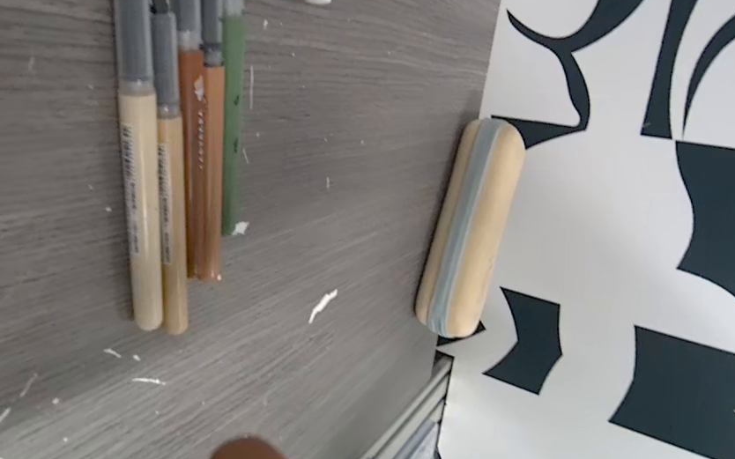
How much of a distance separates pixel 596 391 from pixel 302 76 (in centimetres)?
50.0

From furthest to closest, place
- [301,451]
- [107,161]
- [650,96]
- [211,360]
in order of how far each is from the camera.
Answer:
1. [650,96]
2. [301,451]
3. [211,360]
4. [107,161]

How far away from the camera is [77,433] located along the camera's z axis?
7.51 inches

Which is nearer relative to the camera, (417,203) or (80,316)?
(80,316)

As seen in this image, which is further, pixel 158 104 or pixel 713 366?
pixel 713 366

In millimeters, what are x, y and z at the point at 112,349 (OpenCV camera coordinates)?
(-92, 40, 198)

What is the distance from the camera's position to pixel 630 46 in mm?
598

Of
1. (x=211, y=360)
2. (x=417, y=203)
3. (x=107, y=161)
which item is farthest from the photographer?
(x=417, y=203)

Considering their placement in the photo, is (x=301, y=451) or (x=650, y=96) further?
(x=650, y=96)

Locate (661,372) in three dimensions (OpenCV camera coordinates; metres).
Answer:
(0.267, 0.127, 0.627)

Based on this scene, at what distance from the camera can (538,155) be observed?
0.638 m

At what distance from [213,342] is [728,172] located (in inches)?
19.76

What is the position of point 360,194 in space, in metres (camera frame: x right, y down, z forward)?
(-0.008, -0.020, 0.373)

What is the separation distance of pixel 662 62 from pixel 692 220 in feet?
0.441

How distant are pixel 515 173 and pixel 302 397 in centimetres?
28.9

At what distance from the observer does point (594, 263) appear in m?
0.634

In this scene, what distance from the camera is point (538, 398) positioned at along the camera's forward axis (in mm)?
673

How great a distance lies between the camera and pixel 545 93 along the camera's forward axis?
629 mm

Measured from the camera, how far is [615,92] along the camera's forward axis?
1.992 ft

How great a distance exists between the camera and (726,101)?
1.897ft

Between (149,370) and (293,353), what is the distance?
12.2 cm

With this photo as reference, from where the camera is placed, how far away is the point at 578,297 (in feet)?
2.115

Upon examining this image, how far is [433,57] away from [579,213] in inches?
10.50
